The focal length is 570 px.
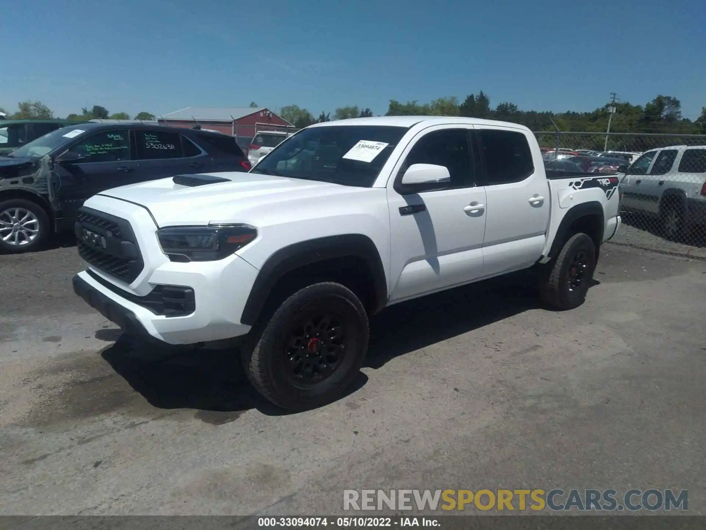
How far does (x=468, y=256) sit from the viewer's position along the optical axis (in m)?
4.67

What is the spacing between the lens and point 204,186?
3984mm

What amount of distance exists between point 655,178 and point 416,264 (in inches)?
323

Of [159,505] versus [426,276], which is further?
[426,276]

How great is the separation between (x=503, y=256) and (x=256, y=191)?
2.35 m

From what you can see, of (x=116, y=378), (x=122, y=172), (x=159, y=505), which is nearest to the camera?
(x=159, y=505)

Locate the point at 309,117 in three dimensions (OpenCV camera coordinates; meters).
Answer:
(-2.98, -10.06, 39.00)

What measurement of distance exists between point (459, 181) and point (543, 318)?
2039mm

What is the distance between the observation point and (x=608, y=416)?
12.6 feet

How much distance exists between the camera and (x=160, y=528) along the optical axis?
265 cm

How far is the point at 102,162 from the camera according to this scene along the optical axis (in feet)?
26.6

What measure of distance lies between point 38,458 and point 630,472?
332cm

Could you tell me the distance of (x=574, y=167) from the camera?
1111cm

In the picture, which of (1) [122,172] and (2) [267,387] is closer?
(2) [267,387]

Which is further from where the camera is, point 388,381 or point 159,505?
point 388,381

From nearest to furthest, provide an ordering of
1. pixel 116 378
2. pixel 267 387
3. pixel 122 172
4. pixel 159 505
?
1. pixel 159 505
2. pixel 267 387
3. pixel 116 378
4. pixel 122 172

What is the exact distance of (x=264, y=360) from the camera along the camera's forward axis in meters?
3.44

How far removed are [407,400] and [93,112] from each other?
58.7m

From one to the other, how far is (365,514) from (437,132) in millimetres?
2959

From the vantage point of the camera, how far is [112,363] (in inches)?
174

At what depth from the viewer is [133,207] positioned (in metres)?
3.55

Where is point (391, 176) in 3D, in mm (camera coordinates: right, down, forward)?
(275, -641, 4113)

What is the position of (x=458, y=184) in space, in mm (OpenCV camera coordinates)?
(856, -650, 4629)
